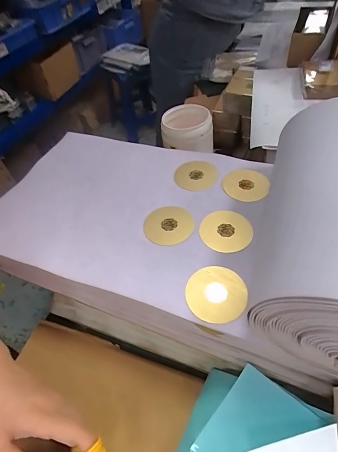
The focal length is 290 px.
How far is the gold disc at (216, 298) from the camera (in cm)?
29.5
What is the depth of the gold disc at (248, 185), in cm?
38.7
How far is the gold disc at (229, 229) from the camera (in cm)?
34.0
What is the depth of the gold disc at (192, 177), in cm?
40.8
